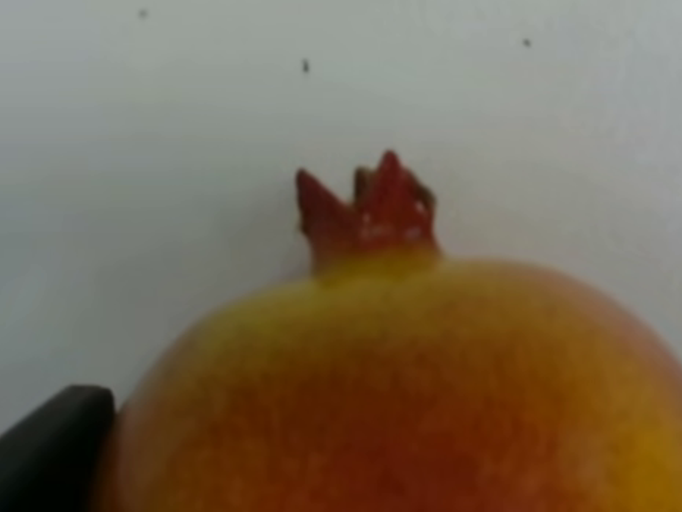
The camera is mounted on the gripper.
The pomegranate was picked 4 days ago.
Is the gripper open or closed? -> can't tell; only one finger is visible
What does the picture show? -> A close-up of a red and yellow pomegranate with a pointed red crown against a whitish surface, with a dark gripper finger at the lower left.
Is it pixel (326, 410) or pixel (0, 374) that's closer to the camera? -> pixel (326, 410)
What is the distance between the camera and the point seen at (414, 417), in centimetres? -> 7
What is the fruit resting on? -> a plain whitish surface
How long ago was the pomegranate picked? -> 4 days ago
